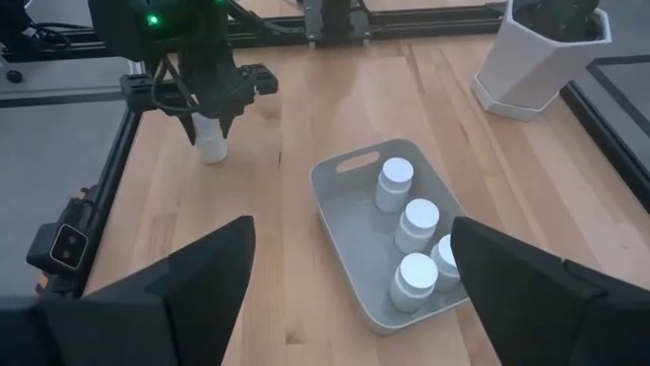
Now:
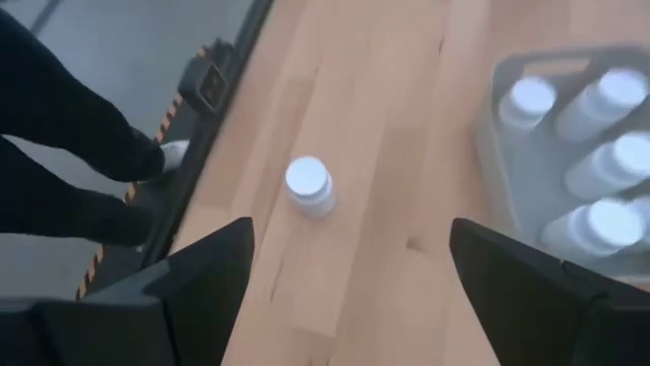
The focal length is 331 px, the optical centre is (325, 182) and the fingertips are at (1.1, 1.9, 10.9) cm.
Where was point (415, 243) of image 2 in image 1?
[294, 335]
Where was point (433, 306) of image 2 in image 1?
out of view
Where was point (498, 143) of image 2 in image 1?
[327, 225]
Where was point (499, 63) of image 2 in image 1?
[313, 168]
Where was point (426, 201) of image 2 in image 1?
[294, 293]
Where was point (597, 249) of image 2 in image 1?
[420, 294]
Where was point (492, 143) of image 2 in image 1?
[326, 229]
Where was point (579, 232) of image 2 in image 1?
[402, 285]
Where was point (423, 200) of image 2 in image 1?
[292, 293]
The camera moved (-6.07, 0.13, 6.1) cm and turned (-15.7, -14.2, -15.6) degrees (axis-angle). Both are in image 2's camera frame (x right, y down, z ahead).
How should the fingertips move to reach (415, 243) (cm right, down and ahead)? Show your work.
Same point in image 1: (294, 335)
Lens distortion: small
With the camera's turn undone = (294, 335) rotated by (15.7, 14.2, 15.6) degrees = (350, 233)
Shift in x = 350 - 415 = -65 px
Pixels from centre = 350 - 325 = 25 px
Depth = (focal length * move right - pixels from centre * move ahead) / shift = (331 * (-6.07) - 25 * 6.1) / (-65) = (-2009.17 - 152.5) / (-65) = -2161.67 / (-65) = 33.3 cm
Right of the camera = (x - centre x) * depth / focal length = (415 - 325) * 33.3 / 331 = 9.1 cm
Down from the camera = (y - centre y) * depth / focal length = (243 - 182) * 33.3 / 331 = 6.1 cm
From the fingertips = (right, down, depth) - fingertips = (9.1, 6.1, 33.3) - (1.1, 1.9, 10.9) = (8.0, 4.2, 22.4) cm
Between the fingers? no
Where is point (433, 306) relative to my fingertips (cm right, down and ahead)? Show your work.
Same point in image 1: out of view, so can't triangulate
Estimated depth: about 30.2 cm
Right of the camera = (x - centre x) * depth / focal length = (433 - 325) * 30.2 / 331 = 9.9 cm
Down from the camera = (y - centre y) * depth / focal length = (306 - 182) * 30.2 / 331 = 11.3 cm
From the fingertips = (right, down, depth) - fingertips = (9.9, 11.3, 30.2) - (1.1, 1.9, 10.9) = (8.8, 9.4, 19.3) cm
Between the fingers? no
